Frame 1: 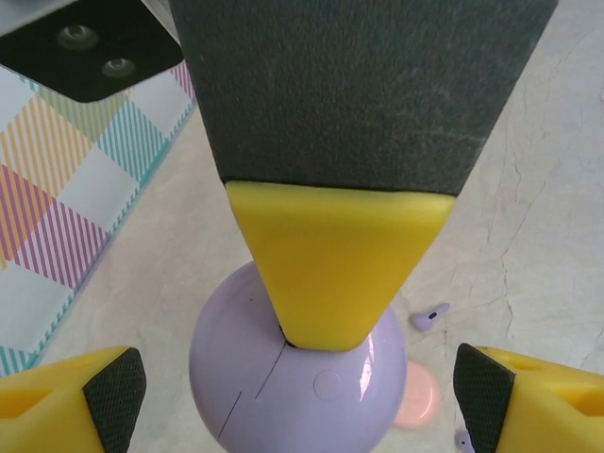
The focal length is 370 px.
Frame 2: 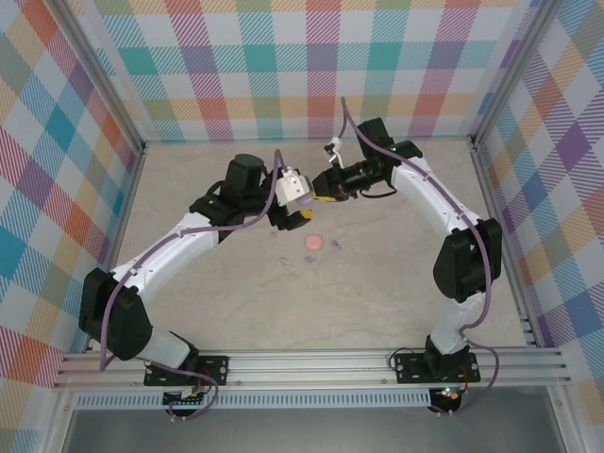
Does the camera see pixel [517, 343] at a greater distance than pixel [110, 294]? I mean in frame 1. no
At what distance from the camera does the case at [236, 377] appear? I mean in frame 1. The camera depth at the case at [236, 377] is 0.081 metres.
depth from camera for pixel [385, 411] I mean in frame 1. The distance between the lens and pixel [385, 411] is 0.079 metres.
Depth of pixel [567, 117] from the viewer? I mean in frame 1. From where the picture was taken, pixel [567, 117] is about 0.365 metres away.
